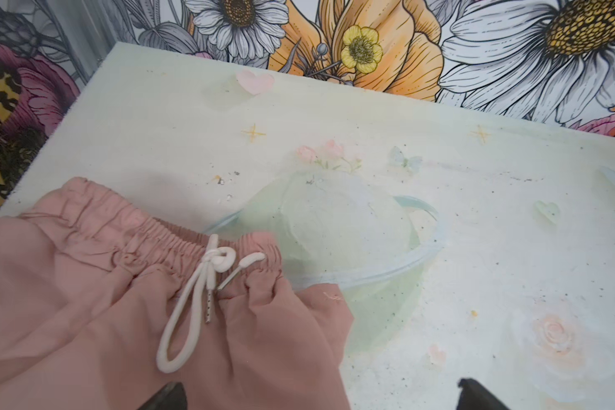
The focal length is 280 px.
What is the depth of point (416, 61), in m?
0.40
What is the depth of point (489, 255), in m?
0.31
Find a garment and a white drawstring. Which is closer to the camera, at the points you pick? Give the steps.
Garment: pixel (61, 282), depth: about 15.2 cm
White drawstring: pixel (218, 260), depth: about 18.5 cm
Comparison: 15.2 < 18.5
Answer: garment
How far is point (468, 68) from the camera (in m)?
0.40
